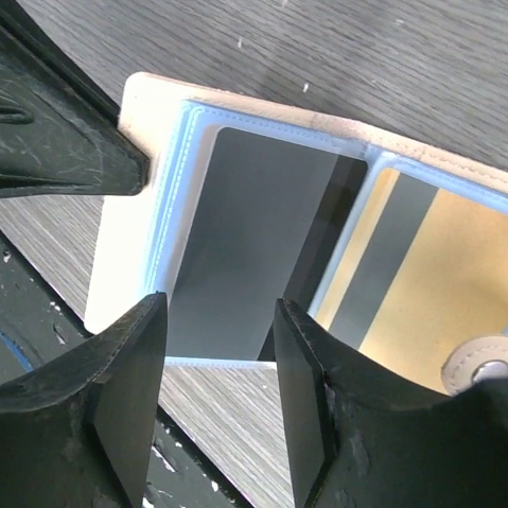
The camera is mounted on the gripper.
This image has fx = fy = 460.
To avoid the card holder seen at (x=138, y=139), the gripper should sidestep right.
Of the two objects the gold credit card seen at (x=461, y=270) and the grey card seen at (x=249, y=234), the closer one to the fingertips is the grey card.
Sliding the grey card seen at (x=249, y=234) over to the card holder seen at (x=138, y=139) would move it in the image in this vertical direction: up.
